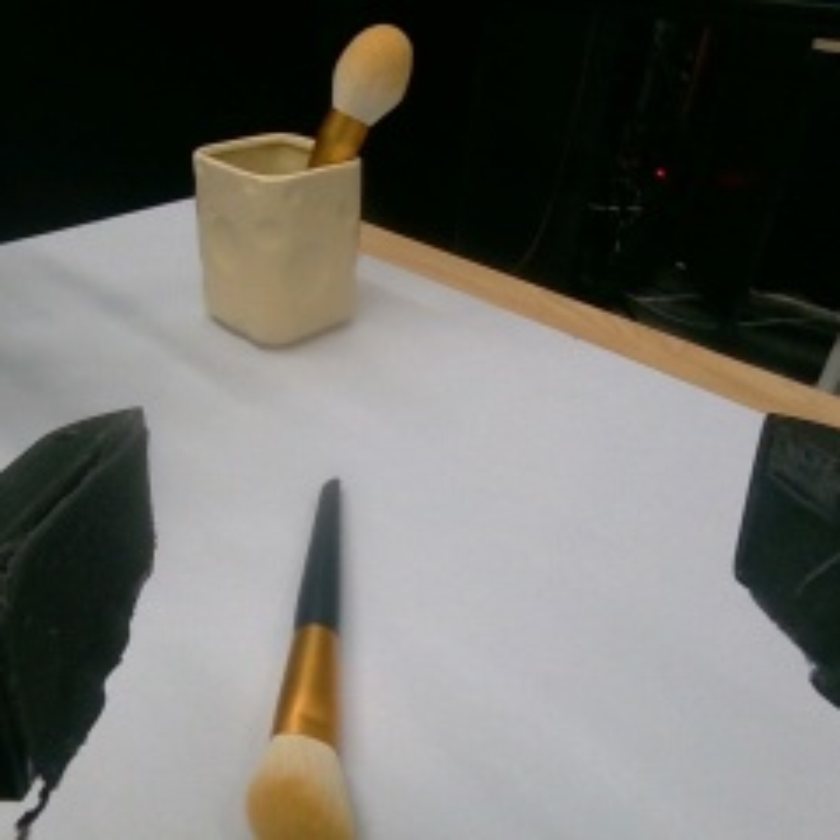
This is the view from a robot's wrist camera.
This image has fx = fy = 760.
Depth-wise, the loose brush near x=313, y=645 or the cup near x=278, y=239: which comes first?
Looks like the loose brush.
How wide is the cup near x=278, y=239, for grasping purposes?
It measures about 9.6 centimeters.
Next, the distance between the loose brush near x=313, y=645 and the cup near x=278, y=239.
They're about 24.6 centimeters apart.
